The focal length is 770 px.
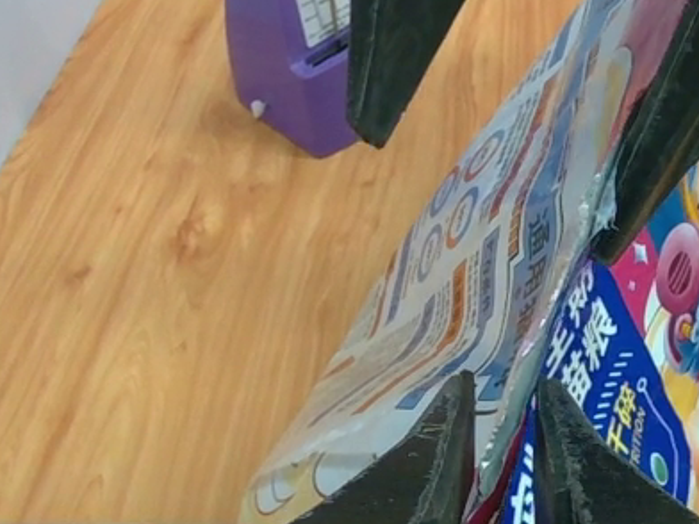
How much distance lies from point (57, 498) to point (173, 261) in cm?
16.3

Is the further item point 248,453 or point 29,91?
point 29,91

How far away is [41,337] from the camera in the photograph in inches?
20.16

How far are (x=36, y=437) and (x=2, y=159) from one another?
23.7 cm

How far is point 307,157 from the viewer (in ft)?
1.920

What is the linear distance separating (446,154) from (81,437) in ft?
0.993

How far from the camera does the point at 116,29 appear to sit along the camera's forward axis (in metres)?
0.705

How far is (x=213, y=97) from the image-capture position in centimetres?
63.8

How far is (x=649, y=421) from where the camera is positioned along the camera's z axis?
0.828ft

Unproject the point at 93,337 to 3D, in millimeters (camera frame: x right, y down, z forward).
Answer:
(-151, 47, 507)

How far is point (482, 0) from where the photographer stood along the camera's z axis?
27.03 inches

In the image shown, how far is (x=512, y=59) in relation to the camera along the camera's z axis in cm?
63.3

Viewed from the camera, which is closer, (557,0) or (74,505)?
(74,505)

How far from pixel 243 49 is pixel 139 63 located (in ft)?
0.438

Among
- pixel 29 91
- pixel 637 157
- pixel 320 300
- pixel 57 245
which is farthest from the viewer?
pixel 29 91

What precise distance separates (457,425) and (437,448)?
0.036 feet

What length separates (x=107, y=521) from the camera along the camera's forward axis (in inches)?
16.98

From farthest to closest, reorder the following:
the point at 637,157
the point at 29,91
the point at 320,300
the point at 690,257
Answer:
the point at 29,91, the point at 320,300, the point at 690,257, the point at 637,157

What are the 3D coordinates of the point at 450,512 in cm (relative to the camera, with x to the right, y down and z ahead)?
(1.1, 2.7, 8.2)

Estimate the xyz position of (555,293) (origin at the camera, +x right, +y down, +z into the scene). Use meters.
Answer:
(0.042, 0.006, 0.153)

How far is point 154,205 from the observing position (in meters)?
0.572

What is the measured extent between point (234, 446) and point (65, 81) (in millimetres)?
364
